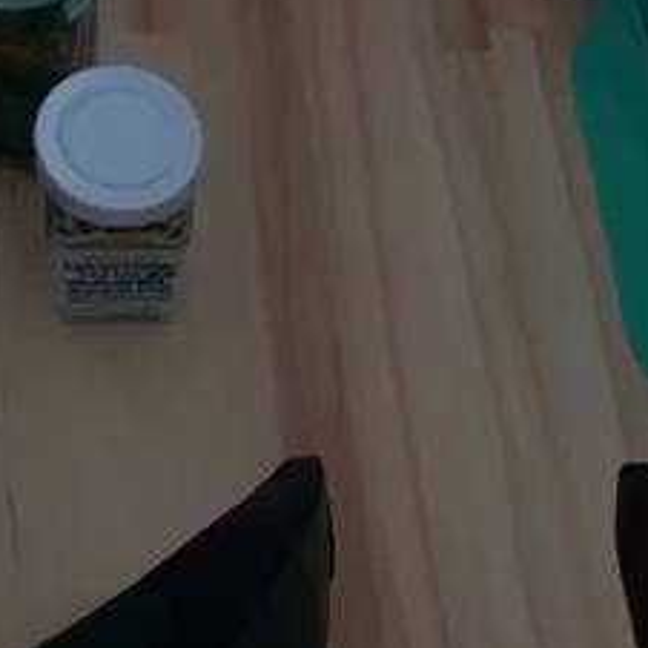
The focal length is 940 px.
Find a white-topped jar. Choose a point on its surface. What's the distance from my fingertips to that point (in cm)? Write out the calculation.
Where the fingertips would meet: pixel (488, 496), depth ~ 10.9 cm
White-topped jar: pixel (116, 118), depth ~ 25.8 cm
Forward = object depth - fingertip depth = 25.8 - 10.9 = 14.9 cm
Right of the fingertips ~ -8.9 cm
Down from the fingertips ~ -7.9 cm
Total distance = sqrt(forward**2 + right**2 + down**2) = sqrt(14.9**2 + (-8.9)**2 + (-7.9)**2) = 19.1 cm
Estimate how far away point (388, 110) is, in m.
0.411
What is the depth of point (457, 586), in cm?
36.0
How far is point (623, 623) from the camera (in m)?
0.375
